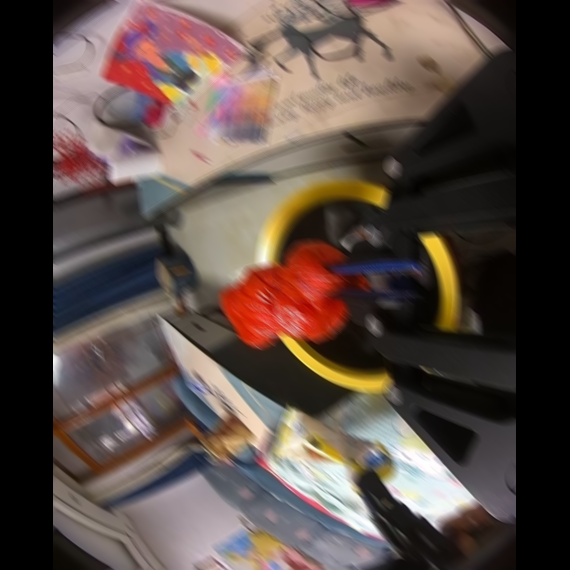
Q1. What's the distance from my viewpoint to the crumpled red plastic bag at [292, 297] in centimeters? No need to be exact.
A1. 12 centimetres.

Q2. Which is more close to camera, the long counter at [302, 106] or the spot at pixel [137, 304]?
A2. The long counter at [302, 106].

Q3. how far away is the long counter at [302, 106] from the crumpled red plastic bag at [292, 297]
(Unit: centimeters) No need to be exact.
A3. 31 centimetres.

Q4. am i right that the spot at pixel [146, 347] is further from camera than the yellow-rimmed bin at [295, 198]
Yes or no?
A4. Yes.

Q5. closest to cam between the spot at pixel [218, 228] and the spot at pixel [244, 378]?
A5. The spot at pixel [244, 378].

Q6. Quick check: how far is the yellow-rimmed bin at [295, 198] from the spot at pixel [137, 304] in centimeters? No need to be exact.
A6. 184 centimetres.

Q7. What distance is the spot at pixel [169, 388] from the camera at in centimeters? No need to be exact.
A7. 218 centimetres.

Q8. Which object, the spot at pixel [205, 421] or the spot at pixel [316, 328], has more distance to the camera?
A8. The spot at pixel [205, 421].

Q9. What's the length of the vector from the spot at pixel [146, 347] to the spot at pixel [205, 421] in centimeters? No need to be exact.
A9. 101 centimetres.

